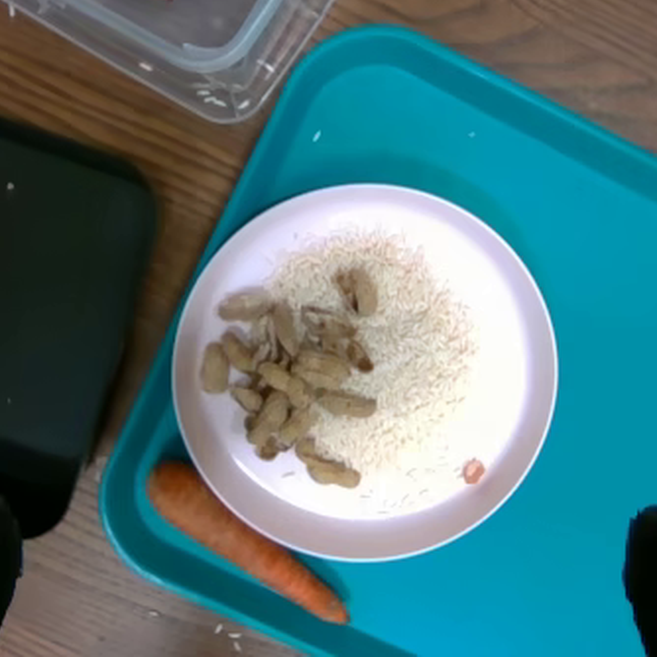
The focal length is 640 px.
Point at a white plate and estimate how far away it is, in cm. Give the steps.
Pixel: (303, 512)
Edge pixels: (174, 372), (555, 372)
Apparent size = 555 − 174 = 381 px
Actual size ≈ 18.6 cm
Distance = focal length × actual size ÷ apparent size = 640 × 18.6 ÷ 381 = 31.2 cm
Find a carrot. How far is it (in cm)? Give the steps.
Pixel: (185, 500)
Edge pixels: (152, 470), (321, 618)
Apparent size = √((321 − 152)² + (618 − 470)²) = 225 px
Actual size ≈ 11.7 cm
Distance = focal length × actual size ÷ apparent size = 640 × 11.7 ÷ 225 = 33.3 cm
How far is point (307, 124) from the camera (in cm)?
31.4
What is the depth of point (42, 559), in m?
0.341
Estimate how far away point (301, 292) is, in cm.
31.4
